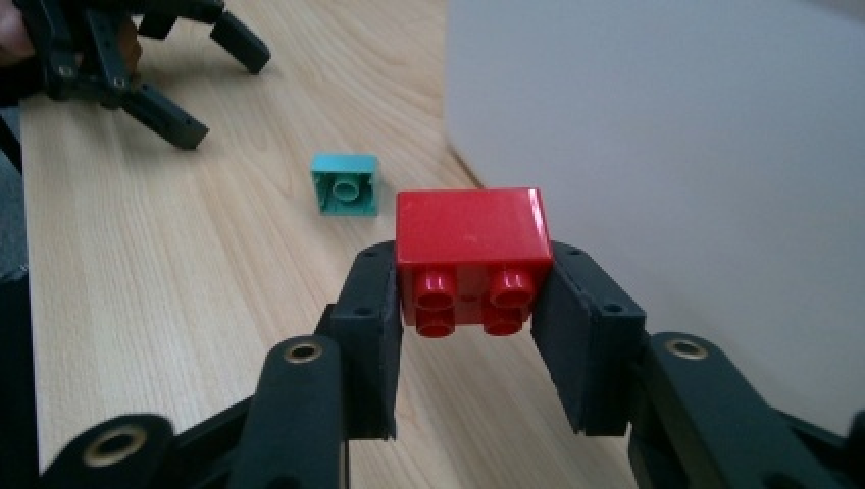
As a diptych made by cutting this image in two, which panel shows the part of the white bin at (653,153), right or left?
Right.
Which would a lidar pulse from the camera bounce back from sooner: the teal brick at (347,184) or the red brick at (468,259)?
The red brick.
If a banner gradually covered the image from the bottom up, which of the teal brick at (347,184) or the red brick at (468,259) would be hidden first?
The red brick.
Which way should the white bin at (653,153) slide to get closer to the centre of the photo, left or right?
Left.
